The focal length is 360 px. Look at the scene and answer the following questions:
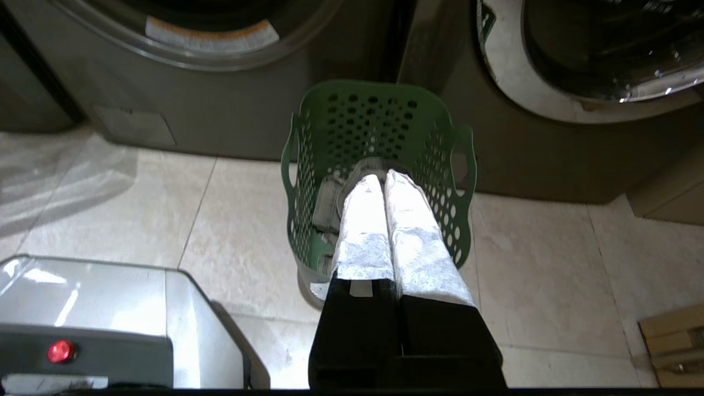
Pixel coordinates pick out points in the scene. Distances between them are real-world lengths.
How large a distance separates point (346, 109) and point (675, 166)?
0.873 m

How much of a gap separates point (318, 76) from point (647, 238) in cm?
99.5

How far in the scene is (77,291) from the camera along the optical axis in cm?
48.5

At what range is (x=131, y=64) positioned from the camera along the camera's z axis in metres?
0.695

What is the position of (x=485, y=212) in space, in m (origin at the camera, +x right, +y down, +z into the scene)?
(0.357, 0.040, 0.954)

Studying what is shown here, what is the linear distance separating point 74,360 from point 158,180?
1.742 ft

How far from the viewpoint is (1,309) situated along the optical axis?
1.527 ft

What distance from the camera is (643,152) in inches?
31.40

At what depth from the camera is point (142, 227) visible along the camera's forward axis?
821mm

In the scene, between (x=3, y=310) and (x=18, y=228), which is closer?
(x=3, y=310)

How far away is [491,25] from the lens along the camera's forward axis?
0.559 meters

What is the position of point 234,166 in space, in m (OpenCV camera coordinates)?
(-0.317, -0.083, 0.937)

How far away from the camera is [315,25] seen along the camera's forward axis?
0.635 m

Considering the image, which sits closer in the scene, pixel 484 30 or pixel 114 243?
pixel 484 30

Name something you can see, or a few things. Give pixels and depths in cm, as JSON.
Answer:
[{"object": "cardboard box", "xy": [676, 341], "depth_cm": 72.9}, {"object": "basket", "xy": [380, 116], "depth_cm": 75.3}, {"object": "laundry", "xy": [328, 203], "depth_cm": 83.8}]

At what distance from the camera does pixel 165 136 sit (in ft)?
2.856

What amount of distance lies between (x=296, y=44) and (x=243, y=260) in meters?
0.476

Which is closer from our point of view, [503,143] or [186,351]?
[186,351]
